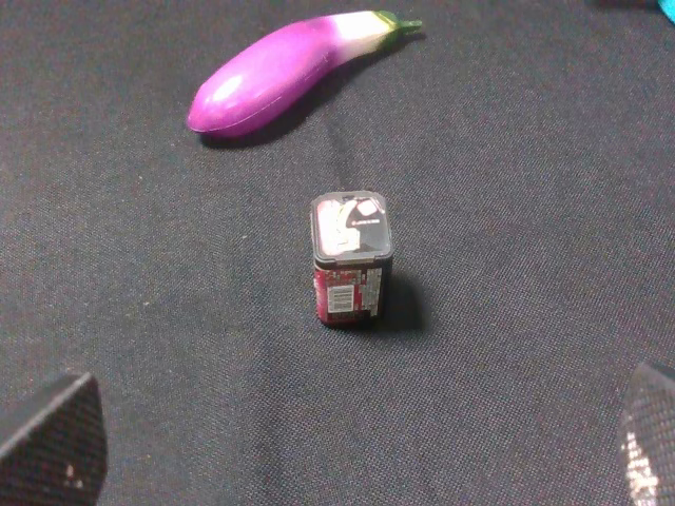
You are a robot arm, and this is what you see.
what is distance of the small dark box at x=353, y=258 to the camera
In centimeters, please.
=> That's 33.3 cm.
Give me the range from the camera to the spot at x=239, y=382. In centimeters, please.
=> Maybe 37.8 cm.
Compared with the spot at x=436, y=369, is the spot at x=220, y=153 closer to the camera?
=> No.
Please tell me the depth of the spot at x=113, y=393 as seen from the camera. In centimeters, please.
=> It's roughly 37.3 cm from the lens.
Checking: how far is the spot at x=361, y=109 from my camera right now (centimeters)?
=> Around 49.5 cm.
what is distance of the spot at x=647, y=298 to the camera
In centimeters, please.
=> I'd say 40.9 cm.
How far is the spot at x=40, y=290 from where the picture was taken (centimeters)?
=> About 40.9 cm from the camera.
